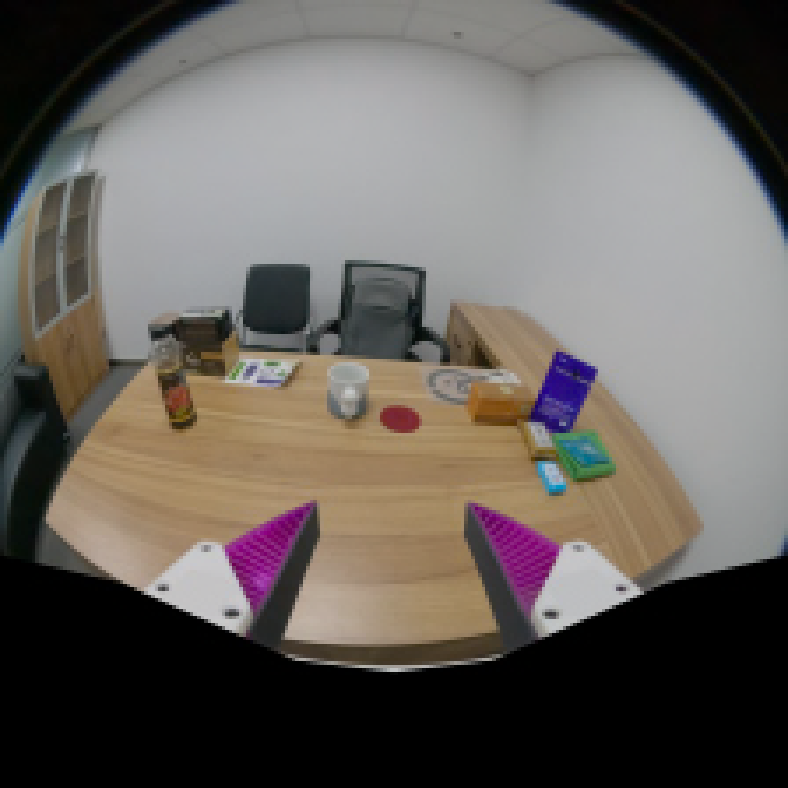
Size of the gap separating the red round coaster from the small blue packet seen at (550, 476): 270 millimeters
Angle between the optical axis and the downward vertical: 56°
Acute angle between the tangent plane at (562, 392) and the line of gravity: 9°
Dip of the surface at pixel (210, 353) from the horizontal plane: 88°
